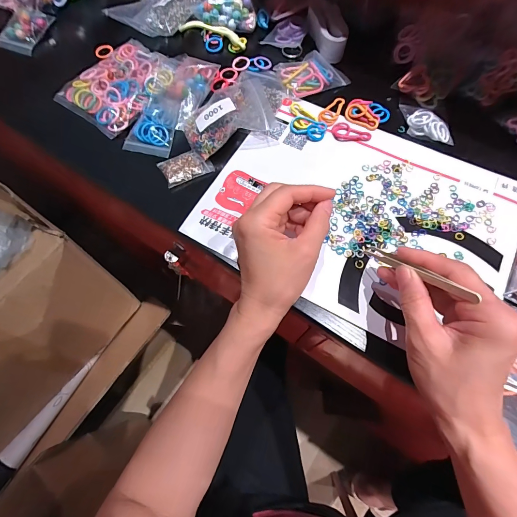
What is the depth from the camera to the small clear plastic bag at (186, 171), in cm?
36.0
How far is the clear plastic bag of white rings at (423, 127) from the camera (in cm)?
37.7
